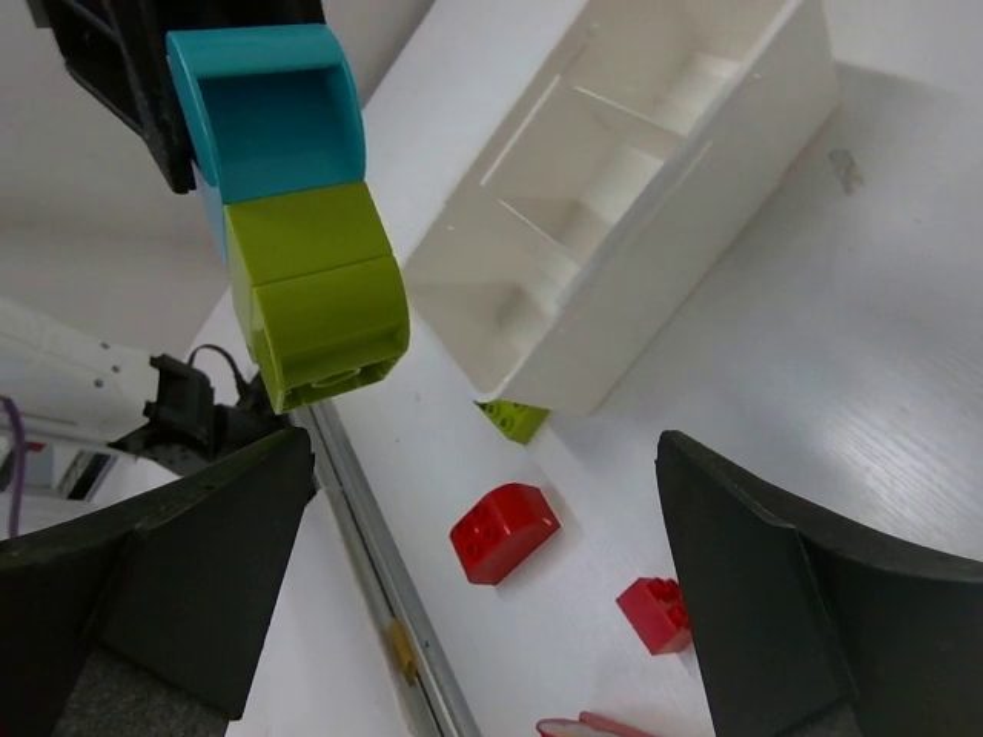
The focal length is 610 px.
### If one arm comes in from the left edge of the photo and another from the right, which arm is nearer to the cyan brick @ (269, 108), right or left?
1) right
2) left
2)

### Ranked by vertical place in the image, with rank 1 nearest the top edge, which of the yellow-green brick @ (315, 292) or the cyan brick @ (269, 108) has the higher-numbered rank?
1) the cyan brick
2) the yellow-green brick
2)

